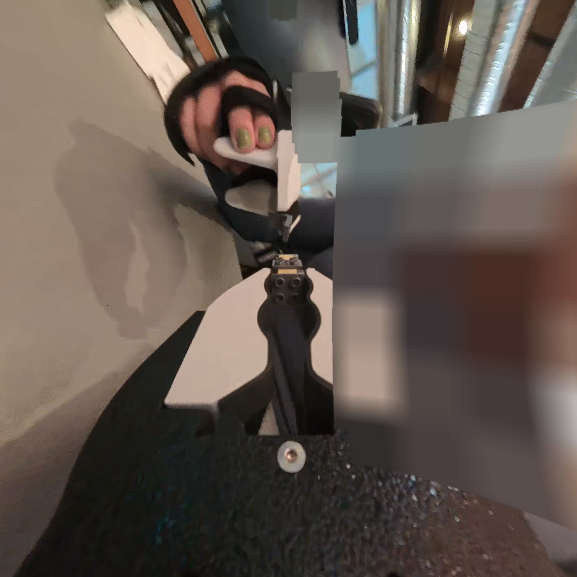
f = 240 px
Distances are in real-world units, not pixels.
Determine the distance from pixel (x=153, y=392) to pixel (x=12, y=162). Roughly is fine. Best guess: 15cm.
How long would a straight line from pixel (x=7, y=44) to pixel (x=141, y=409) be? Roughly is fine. Somewhere around 24cm.
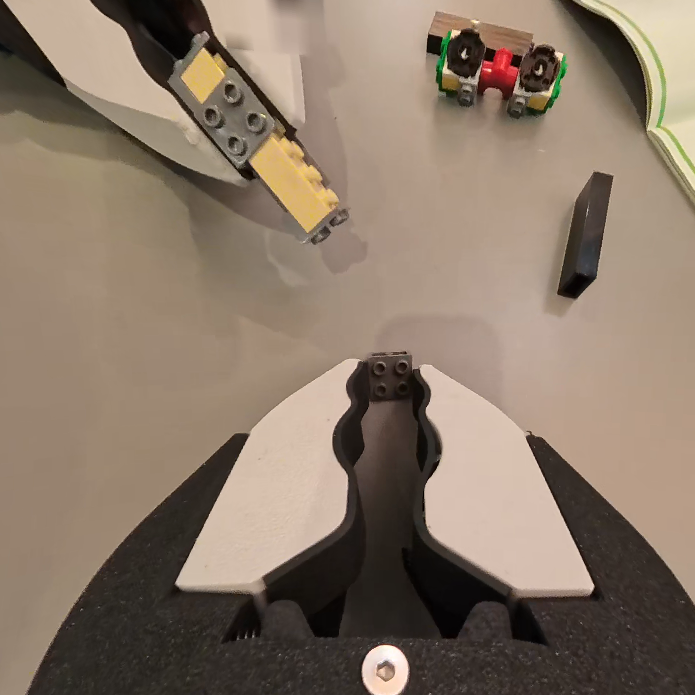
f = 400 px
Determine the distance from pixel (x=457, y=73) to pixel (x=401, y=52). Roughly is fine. Best guess: 4cm.
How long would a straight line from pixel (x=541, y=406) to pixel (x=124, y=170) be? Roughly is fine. Somewhere around 20cm.
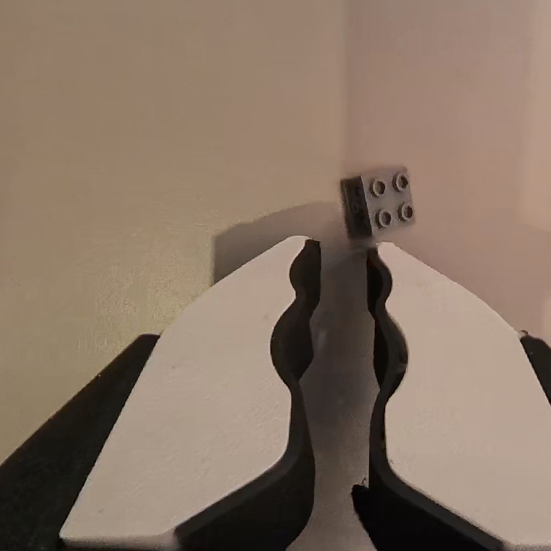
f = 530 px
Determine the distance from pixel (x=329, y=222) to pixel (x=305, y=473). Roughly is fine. Best guess: 8cm.
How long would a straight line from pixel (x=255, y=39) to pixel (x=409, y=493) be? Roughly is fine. Somewhere around 12cm.
